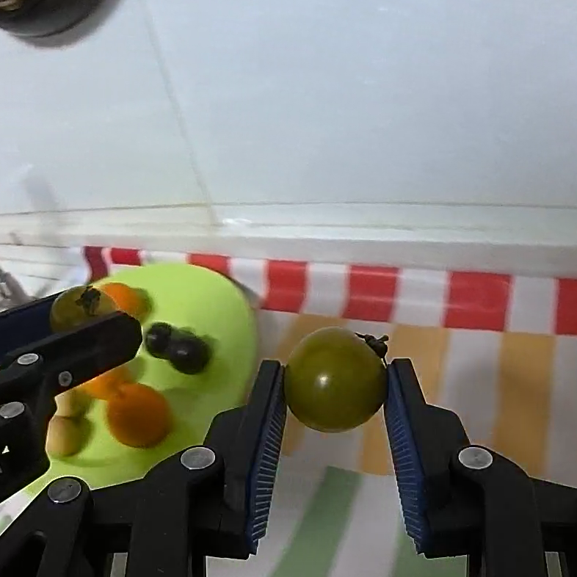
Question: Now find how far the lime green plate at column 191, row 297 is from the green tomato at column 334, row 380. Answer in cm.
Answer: About 25.1 centimetres, straight-line.

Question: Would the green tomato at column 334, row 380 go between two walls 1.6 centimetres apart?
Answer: no

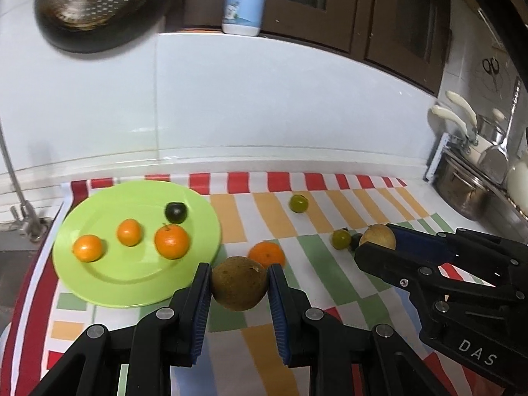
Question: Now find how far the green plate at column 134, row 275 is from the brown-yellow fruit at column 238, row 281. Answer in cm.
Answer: About 17.7 centimetres, straight-line.

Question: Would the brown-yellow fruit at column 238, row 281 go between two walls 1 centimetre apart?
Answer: no

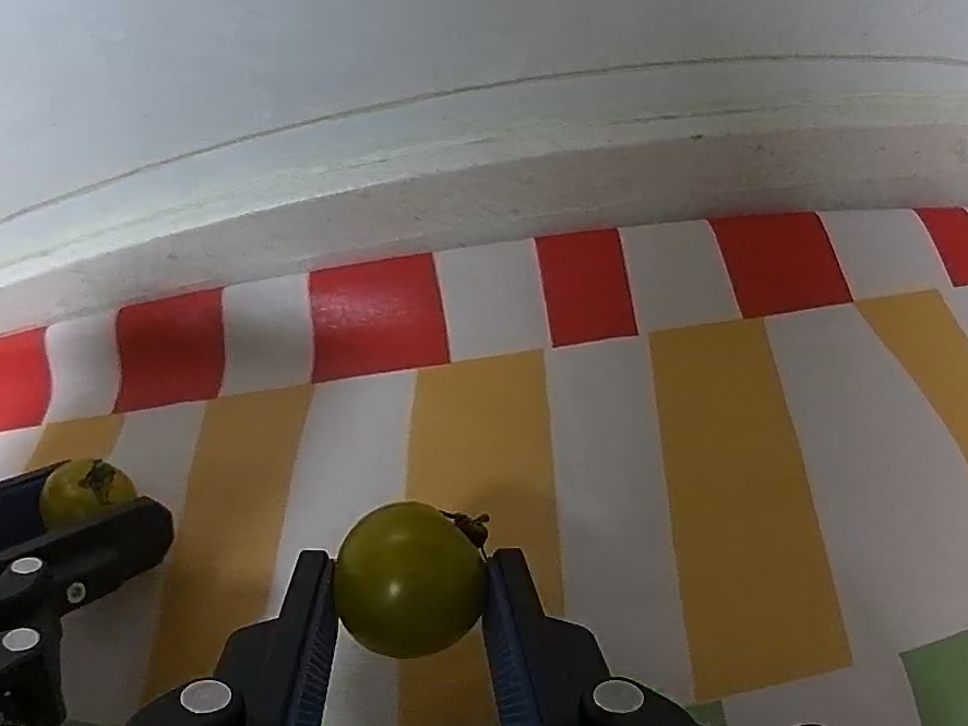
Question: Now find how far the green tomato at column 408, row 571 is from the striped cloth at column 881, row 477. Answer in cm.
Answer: About 12.4 centimetres, straight-line.

